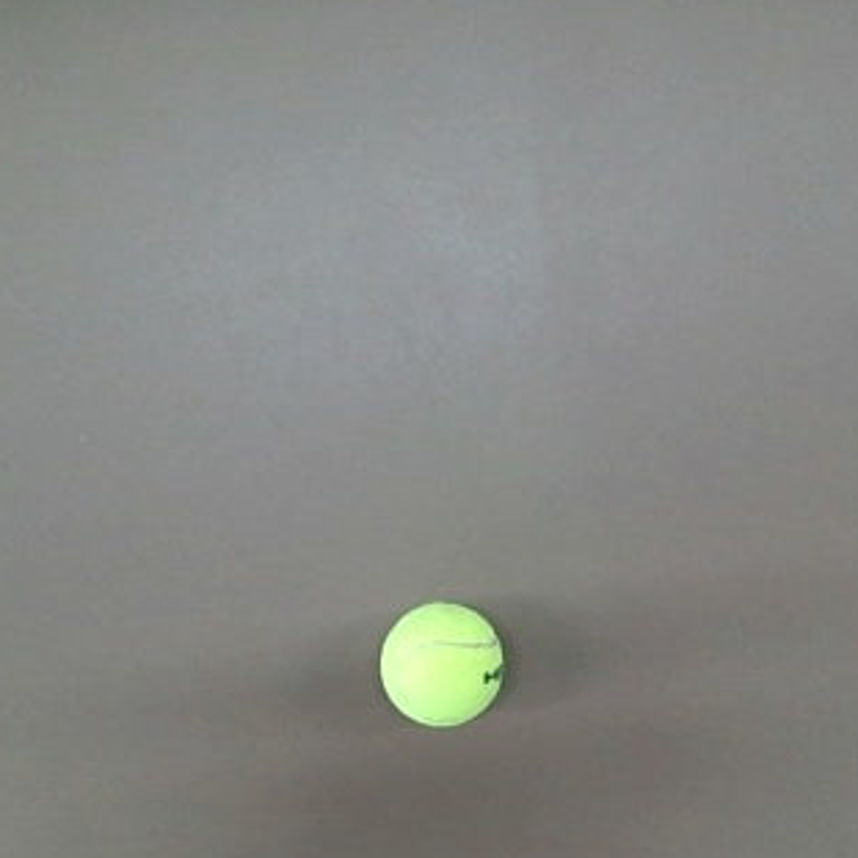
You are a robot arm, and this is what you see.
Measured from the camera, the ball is 55.3 centimeters away.
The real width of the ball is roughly 6.4 centimeters.
